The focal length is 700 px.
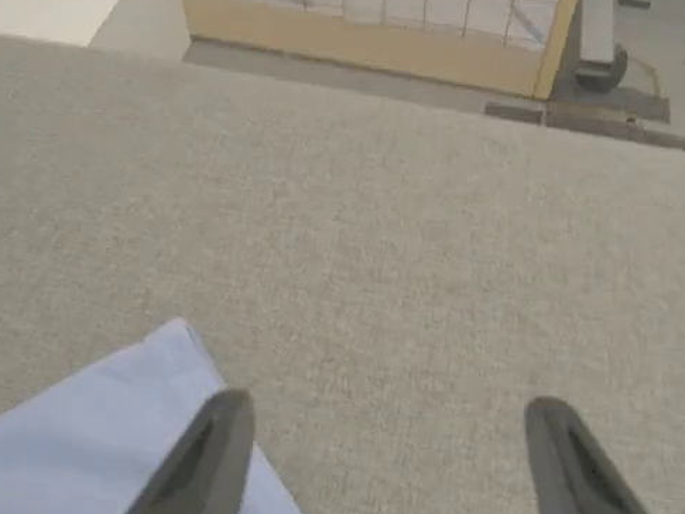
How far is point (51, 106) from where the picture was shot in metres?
0.356

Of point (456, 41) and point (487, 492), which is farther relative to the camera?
point (456, 41)

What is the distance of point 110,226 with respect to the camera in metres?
0.305

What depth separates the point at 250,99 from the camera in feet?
1.196

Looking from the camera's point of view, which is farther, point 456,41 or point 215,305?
point 456,41

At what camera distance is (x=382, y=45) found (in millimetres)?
879

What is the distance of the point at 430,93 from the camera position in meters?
0.898

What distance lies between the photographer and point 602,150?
1.135ft

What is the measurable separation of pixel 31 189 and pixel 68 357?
0.092 m

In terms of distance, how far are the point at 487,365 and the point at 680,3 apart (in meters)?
0.806

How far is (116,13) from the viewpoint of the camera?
2.518 ft

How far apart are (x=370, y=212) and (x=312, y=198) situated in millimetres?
27

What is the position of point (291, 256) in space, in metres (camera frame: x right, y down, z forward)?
(-0.020, 0.000, 0.295)

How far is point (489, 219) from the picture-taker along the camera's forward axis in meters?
0.312

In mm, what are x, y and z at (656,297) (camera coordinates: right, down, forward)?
(131, 17, 286)

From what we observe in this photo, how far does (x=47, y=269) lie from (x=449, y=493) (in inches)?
7.24

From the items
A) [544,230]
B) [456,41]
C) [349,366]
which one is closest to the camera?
[349,366]

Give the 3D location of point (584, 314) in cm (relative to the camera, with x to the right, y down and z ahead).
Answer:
(9.8, 2.3, 27.9)

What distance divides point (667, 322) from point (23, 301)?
0.258 m

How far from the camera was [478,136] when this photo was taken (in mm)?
351

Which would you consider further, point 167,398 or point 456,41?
point 456,41

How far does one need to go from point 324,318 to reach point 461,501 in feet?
0.291

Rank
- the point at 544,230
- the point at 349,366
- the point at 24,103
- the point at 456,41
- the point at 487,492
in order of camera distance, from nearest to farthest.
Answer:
the point at 487,492 < the point at 349,366 < the point at 544,230 < the point at 24,103 < the point at 456,41
